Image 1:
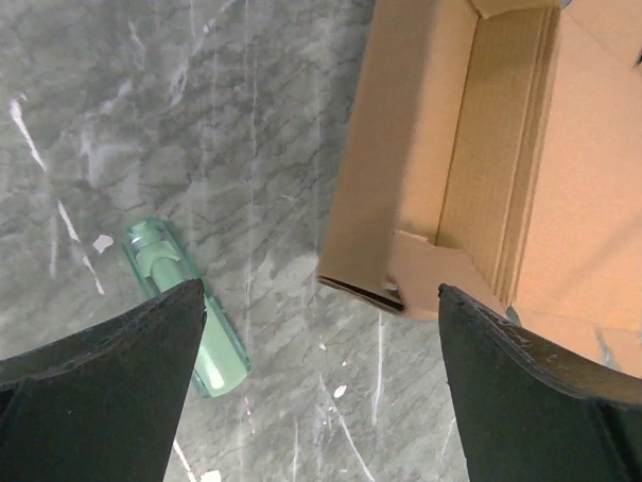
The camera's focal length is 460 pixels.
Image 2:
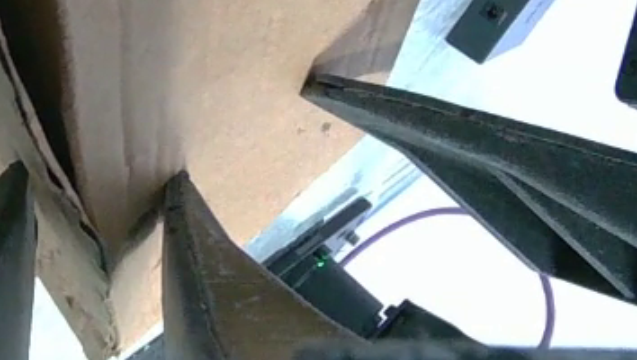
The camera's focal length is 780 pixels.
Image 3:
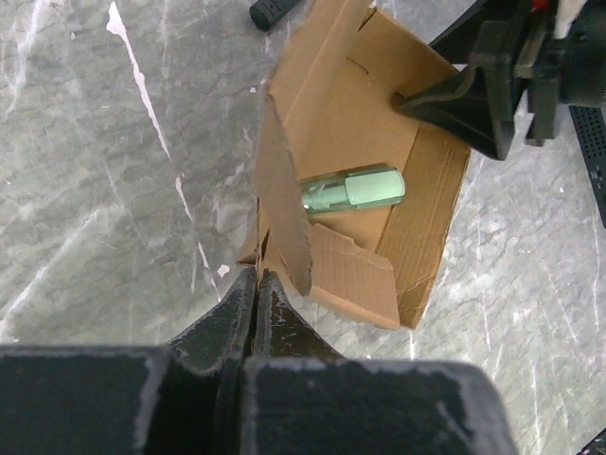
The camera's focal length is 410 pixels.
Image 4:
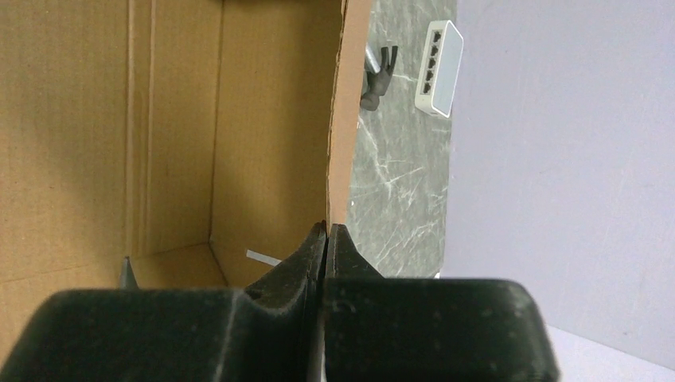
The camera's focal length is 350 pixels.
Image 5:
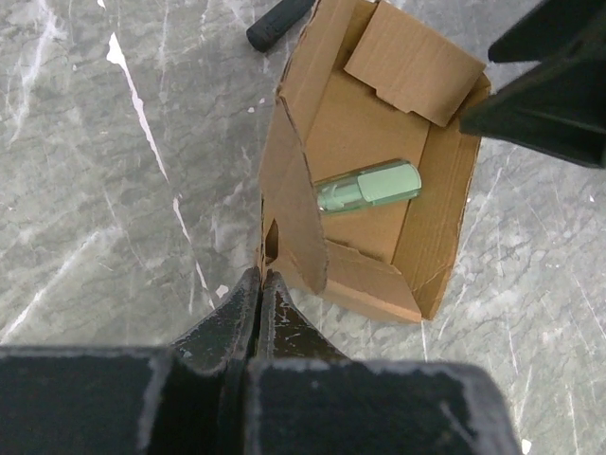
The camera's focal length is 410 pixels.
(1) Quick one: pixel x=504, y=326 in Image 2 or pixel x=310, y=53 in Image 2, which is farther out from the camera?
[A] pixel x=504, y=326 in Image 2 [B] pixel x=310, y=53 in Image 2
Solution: A
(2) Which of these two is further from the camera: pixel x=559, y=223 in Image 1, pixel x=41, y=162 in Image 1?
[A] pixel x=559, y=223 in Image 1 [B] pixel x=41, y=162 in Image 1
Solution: A
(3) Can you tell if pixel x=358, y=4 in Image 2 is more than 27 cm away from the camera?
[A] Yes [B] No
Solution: B
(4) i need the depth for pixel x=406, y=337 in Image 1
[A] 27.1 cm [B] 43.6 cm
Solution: A
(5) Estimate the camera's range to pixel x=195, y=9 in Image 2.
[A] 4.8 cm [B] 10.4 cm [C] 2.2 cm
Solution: B
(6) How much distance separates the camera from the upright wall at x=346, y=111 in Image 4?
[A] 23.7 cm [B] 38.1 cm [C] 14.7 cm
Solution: C
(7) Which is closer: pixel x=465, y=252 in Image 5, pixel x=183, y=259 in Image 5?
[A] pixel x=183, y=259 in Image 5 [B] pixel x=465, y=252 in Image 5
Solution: A
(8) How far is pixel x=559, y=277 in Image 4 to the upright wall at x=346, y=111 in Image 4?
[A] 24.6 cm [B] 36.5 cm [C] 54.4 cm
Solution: C
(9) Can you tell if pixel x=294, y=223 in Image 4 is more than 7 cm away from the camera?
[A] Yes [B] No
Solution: A
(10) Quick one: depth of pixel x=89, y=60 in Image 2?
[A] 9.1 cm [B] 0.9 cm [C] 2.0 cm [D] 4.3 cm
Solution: A
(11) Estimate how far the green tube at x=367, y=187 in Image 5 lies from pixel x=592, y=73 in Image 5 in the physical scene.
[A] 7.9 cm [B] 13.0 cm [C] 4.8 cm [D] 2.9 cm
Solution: B
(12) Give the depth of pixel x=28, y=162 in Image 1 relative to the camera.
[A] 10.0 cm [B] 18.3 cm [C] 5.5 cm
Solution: B
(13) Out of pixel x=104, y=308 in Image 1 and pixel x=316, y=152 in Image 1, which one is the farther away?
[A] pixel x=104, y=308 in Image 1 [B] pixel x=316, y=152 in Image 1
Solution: B
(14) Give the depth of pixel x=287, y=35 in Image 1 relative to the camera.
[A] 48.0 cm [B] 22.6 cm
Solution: B
